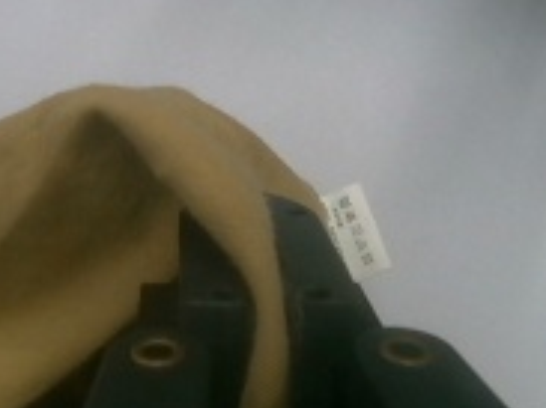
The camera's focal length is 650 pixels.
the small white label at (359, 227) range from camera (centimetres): 27.1
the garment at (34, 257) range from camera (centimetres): 10.1
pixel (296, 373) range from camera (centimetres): 8.0
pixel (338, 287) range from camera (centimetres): 8.4
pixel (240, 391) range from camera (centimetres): 8.1
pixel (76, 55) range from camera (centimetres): 27.8
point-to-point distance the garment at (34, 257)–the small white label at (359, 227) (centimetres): 18.5
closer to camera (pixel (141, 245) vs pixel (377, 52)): pixel (141, 245)
